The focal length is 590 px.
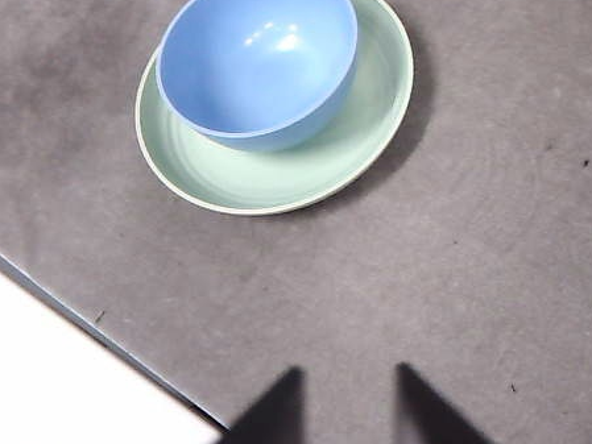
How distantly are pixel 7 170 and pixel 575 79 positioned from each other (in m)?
0.42

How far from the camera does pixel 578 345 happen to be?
31.8 centimetres

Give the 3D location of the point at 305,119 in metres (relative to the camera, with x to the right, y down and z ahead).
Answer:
(0.006, -0.062, 0.359)

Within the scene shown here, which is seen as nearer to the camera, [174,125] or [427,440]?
[427,440]

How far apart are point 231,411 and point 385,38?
26.9cm

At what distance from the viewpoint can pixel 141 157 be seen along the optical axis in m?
0.46

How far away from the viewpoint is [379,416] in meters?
0.33

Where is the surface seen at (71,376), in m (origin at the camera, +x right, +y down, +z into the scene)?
(-0.144, 0.100, 0.397)

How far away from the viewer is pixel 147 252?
0.42 meters

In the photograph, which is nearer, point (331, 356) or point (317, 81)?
point (331, 356)

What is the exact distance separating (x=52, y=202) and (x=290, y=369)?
0.753 ft

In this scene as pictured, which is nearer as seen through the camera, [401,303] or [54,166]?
[401,303]

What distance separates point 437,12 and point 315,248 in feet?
0.66

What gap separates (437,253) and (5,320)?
29.9 cm

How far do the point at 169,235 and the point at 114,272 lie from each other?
1.77 inches

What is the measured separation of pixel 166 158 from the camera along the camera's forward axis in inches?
17.58

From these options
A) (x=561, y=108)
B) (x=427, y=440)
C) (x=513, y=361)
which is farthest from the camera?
(x=561, y=108)

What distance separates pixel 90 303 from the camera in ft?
1.36

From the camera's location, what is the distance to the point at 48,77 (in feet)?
1.69

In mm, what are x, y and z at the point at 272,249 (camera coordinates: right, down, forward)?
(-16, 18, 395)

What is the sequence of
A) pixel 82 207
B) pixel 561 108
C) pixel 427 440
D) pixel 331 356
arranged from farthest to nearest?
pixel 82 207 > pixel 561 108 > pixel 331 356 > pixel 427 440

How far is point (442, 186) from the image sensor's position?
0.38m

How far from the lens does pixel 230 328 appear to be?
380mm
